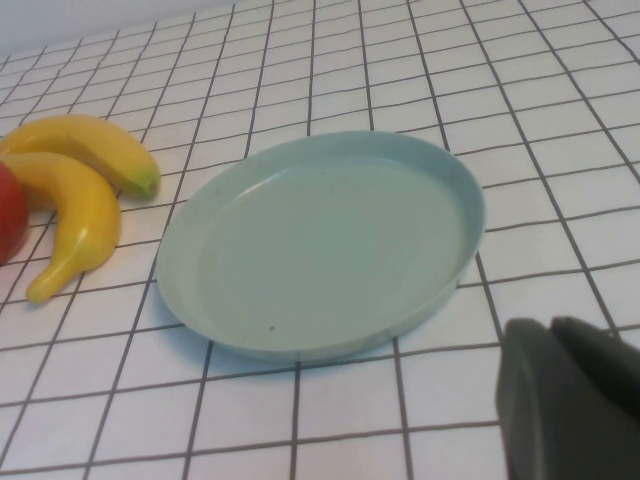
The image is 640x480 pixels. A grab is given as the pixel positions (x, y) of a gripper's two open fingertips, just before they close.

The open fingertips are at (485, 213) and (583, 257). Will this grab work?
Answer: No

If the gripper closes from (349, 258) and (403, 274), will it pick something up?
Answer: No

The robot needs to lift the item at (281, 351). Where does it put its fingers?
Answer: [[399, 270], [484, 332]]

